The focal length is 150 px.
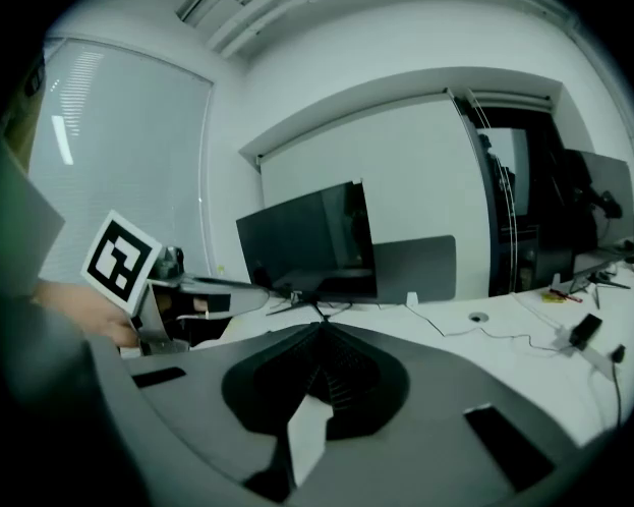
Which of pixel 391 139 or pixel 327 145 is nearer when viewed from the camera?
pixel 391 139

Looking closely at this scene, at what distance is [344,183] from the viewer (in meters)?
0.423

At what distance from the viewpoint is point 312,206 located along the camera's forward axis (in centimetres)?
49.2

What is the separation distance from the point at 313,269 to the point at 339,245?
0.136m

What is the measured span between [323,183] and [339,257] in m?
0.540

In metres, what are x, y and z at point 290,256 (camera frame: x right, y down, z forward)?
(-0.103, 0.010, 0.593)

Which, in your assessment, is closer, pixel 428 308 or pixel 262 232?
pixel 428 308

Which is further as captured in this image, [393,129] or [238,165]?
[238,165]

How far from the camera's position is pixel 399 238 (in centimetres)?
68.6

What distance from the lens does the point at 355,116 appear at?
68.0 centimetres

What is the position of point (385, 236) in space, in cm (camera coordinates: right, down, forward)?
(33.6, -8.2, 71.8)

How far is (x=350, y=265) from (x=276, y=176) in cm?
86.8

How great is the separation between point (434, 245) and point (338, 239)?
1.070 feet

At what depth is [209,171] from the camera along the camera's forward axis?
764 millimetres

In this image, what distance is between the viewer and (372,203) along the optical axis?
2.371 feet

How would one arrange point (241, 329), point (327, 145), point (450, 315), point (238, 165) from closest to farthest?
point (450, 315)
point (241, 329)
point (327, 145)
point (238, 165)

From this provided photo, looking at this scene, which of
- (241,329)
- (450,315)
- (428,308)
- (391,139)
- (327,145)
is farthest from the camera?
(327,145)

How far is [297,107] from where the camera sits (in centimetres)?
67.2

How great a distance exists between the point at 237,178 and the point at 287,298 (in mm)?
861

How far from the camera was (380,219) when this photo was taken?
71.8cm

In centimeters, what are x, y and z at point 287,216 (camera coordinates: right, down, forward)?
(-10.9, -13.7, 55.5)

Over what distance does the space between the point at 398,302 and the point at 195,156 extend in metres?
1.326

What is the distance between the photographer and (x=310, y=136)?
32.62 inches
